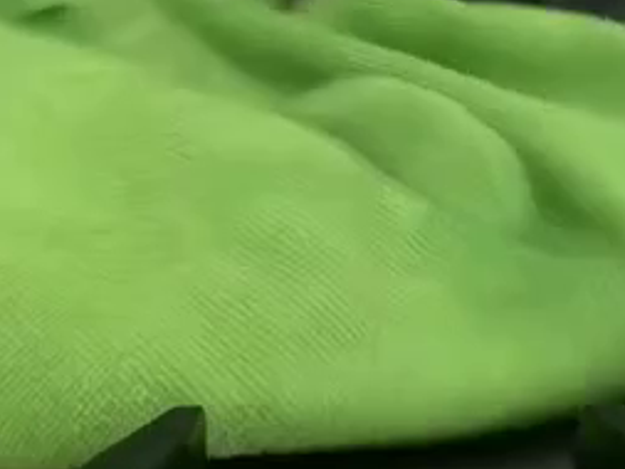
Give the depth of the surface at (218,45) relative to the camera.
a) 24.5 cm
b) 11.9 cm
a)
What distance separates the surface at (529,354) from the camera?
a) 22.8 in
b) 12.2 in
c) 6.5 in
c)
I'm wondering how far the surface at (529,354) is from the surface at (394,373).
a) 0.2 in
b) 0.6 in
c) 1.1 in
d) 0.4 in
c)
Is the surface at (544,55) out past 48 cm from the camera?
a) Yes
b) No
b)
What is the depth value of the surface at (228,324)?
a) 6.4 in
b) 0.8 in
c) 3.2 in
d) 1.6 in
a)
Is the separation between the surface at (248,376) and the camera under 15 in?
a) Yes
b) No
a)
